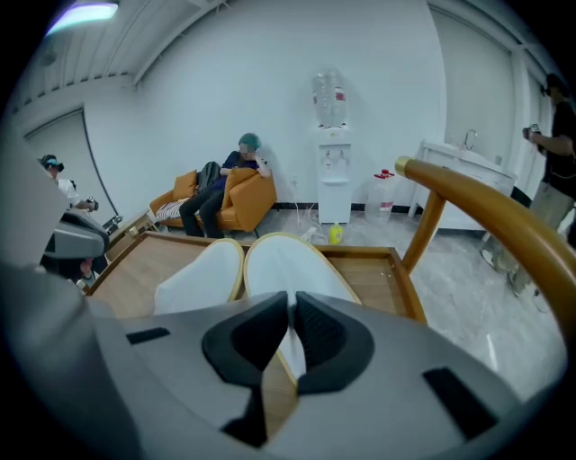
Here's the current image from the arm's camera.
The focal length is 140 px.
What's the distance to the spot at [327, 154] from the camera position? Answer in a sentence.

The spot at [327, 154] lies at roughly 96.3 cm from the camera.

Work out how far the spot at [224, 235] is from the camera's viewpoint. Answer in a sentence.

In this image, the depth of the spot at [224, 235] is roughly 139.6 cm.

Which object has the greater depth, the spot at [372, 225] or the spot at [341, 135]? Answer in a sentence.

Of the pair the spot at [372, 225] and the spot at [341, 135], the one farther out is the spot at [372, 225].

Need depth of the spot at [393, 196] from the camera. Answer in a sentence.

Seen from the camera, the spot at [393, 196] lies at a depth of 107.6 cm.

